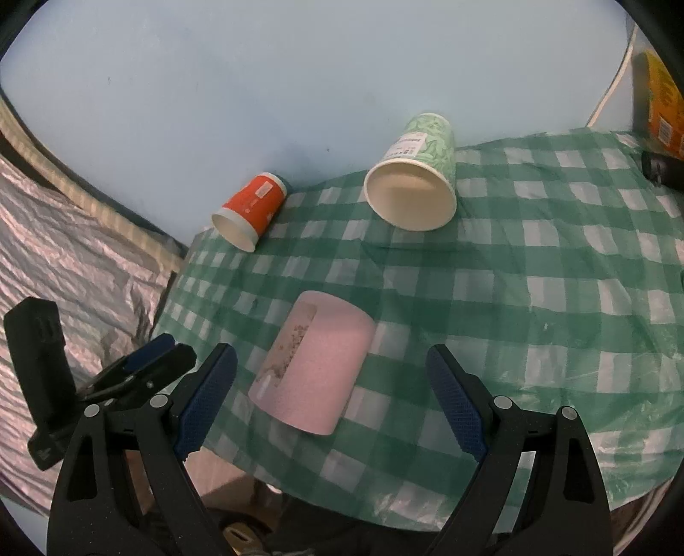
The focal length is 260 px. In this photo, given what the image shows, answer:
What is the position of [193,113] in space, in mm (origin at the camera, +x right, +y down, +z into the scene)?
(-209, -247, 300)

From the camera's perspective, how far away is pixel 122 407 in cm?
9.5

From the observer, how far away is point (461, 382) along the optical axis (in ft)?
0.268

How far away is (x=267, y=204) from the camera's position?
14.91 inches

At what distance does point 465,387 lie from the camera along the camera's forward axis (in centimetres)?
7.8

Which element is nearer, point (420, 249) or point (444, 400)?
point (444, 400)

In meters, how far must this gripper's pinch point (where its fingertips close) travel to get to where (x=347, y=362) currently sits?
0.065

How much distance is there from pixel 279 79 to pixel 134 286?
0.639m

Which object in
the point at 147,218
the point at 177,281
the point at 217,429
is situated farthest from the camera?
the point at 147,218

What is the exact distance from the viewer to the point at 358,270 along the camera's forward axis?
0.892ft

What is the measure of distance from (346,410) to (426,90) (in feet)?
1.122

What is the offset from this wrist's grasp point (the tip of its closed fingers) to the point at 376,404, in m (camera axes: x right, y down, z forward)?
(0.035, 0.067, 0.066)

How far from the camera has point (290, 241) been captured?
358mm

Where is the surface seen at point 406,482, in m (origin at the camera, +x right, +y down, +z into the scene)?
(0.056, 0.154, 0.148)

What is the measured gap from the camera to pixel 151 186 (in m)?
0.465

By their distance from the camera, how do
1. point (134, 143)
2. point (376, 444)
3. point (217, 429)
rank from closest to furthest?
point (376, 444) → point (217, 429) → point (134, 143)

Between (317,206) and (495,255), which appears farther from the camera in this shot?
(317,206)

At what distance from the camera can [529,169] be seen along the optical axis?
21.2 centimetres

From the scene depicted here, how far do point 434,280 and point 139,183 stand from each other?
61.9 centimetres

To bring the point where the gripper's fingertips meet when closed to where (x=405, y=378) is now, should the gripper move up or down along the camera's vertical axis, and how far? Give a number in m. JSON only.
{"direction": "down", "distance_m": 0.044}

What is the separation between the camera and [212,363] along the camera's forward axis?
0.093m

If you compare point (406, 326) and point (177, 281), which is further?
point (177, 281)

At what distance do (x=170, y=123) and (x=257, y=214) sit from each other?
0.228 meters

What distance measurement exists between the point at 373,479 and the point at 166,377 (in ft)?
0.552

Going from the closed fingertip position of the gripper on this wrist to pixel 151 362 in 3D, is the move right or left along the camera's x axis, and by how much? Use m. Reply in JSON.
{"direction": "left", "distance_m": 0.114}

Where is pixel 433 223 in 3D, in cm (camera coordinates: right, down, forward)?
(10.0, -5.4, 24.4)

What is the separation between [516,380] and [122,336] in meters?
0.784
